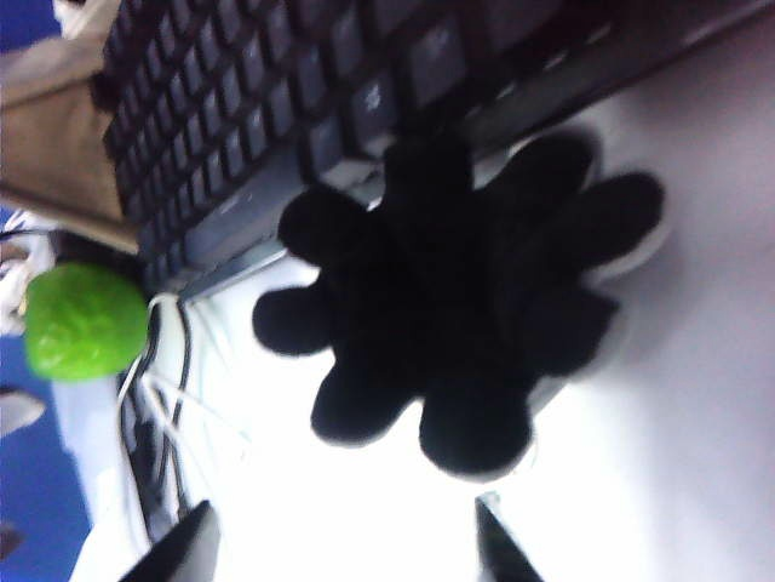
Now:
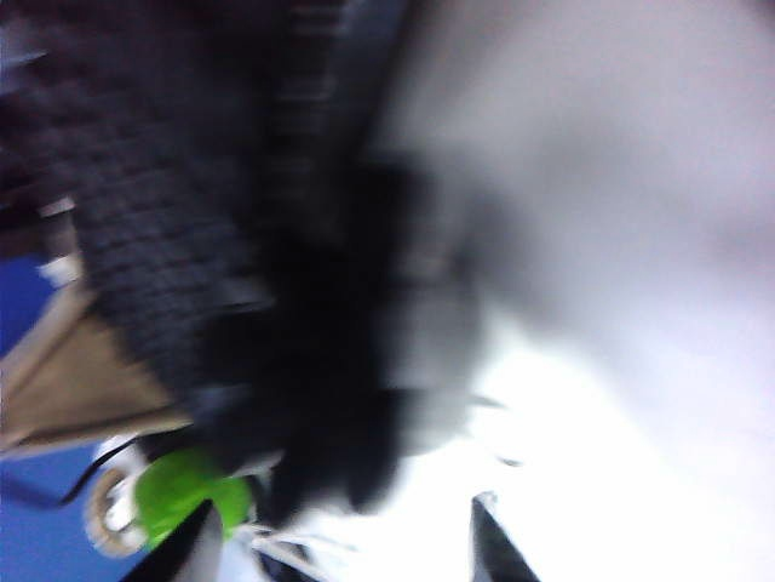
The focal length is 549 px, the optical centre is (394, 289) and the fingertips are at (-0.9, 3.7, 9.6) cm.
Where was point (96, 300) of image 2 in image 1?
[103, 71]
